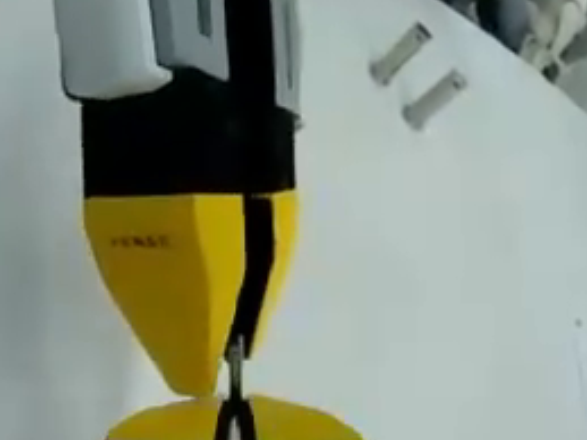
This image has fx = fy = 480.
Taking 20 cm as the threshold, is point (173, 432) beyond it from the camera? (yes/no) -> No
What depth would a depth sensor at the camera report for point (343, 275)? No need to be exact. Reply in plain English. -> I'd estimate 29 cm.
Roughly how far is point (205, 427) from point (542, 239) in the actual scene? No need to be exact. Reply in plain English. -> Just about 48 cm.
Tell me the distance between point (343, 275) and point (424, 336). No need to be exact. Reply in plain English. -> roughly 8 cm
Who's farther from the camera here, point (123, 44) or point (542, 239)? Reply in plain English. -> It's point (542, 239).
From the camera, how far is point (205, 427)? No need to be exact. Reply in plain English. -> Point (205, 427) sits about 10 cm away.
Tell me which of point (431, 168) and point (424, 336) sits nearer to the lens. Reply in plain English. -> Point (424, 336) is closest.
